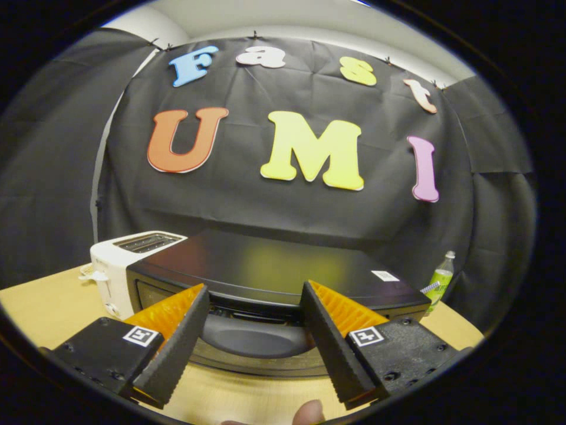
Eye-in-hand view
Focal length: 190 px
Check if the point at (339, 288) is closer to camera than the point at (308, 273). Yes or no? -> Yes.
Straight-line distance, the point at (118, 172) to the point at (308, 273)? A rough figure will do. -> 80 cm.
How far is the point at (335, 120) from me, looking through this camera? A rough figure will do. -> 64 cm.
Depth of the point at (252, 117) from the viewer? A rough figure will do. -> 61 cm.
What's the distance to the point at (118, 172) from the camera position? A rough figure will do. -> 54 cm.
